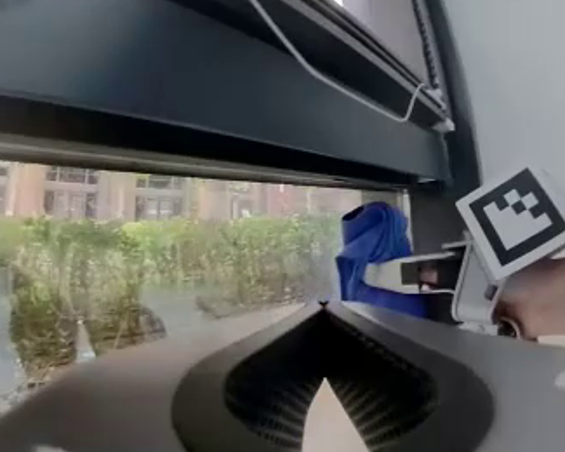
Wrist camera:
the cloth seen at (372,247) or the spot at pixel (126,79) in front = the spot at pixel (126,79)
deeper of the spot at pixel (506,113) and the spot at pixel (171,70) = the spot at pixel (506,113)
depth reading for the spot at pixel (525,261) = 12 centimetres
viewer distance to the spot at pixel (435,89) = 31 centimetres
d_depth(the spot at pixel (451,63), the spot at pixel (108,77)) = 24 centimetres
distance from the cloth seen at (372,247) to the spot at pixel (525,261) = 14 centimetres
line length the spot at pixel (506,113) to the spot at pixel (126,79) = 47 centimetres
